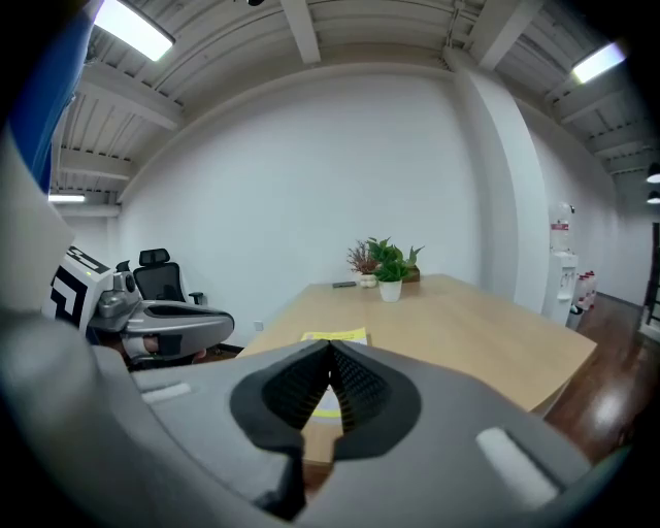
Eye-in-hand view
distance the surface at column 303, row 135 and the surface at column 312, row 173 36.3 cm
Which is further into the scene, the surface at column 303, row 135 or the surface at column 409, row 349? The surface at column 303, row 135
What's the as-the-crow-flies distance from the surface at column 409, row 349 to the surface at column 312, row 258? 90.5 cm
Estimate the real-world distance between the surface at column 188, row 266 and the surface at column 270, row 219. 114.8 cm
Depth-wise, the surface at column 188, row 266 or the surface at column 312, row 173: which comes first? The surface at column 312, row 173
